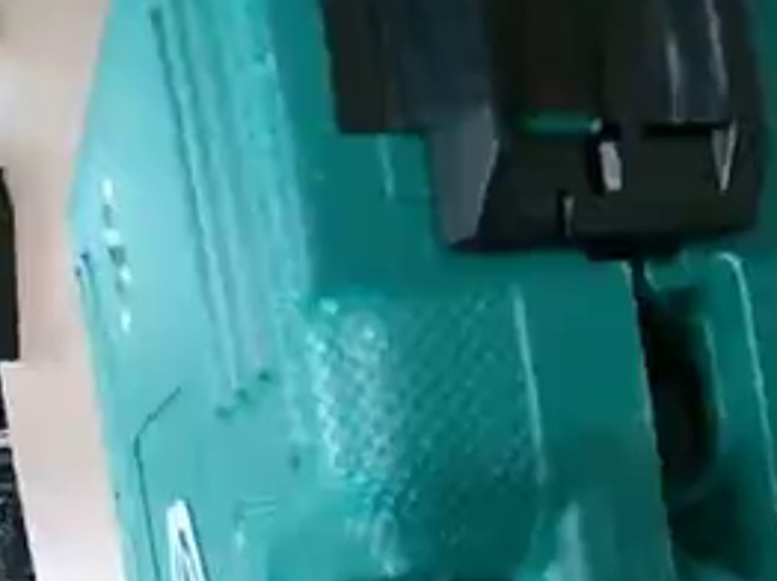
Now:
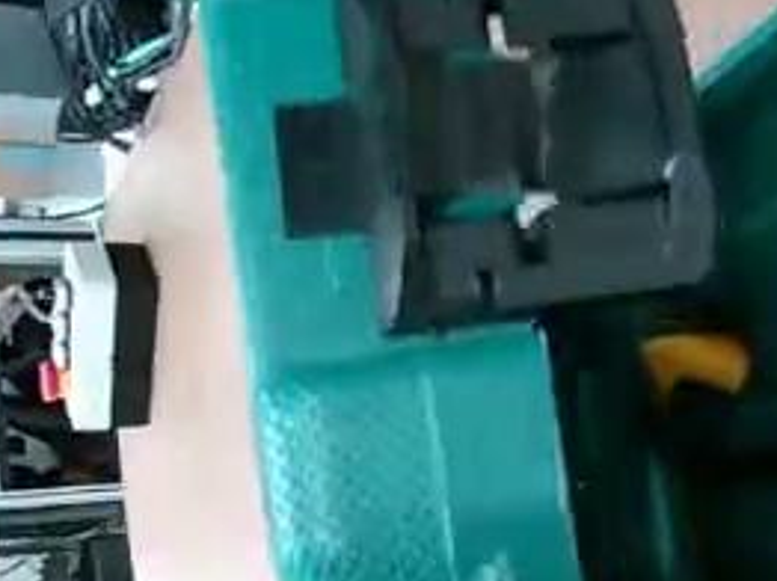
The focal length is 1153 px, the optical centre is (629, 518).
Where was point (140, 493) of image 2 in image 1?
[23, 431]
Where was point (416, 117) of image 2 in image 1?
moved
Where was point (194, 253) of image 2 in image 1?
[44, 181]
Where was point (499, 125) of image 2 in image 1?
moved
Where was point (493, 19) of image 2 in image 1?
moved
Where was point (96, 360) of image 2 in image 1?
out of view
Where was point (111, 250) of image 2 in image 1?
out of view
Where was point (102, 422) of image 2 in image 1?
out of view
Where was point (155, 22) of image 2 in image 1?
out of view
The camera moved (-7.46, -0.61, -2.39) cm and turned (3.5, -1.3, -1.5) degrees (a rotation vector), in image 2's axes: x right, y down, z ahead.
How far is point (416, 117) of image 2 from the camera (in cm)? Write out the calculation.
Same point in image 1: it moved, so can't triangulate
Depth ≈ 13.6 cm
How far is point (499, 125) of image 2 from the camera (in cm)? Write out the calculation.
Same point in image 1: it moved, so can't triangulate
Depth ≈ 13.7 cm
